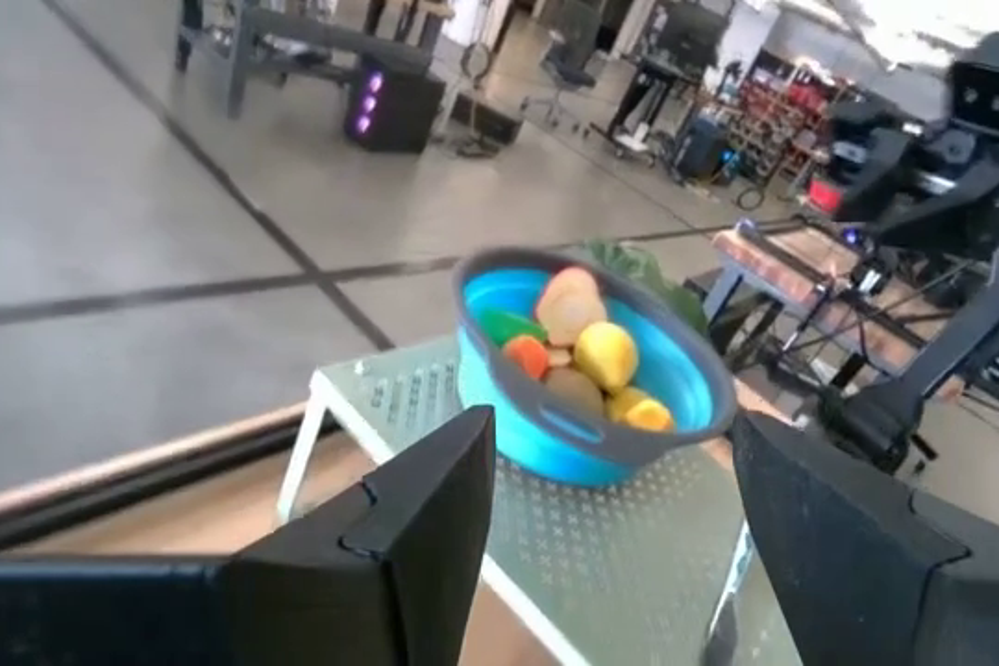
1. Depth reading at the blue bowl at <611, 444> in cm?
Close to 28.9 cm.
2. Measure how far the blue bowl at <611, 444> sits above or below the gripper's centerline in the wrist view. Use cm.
Approximately 9.2 cm down.
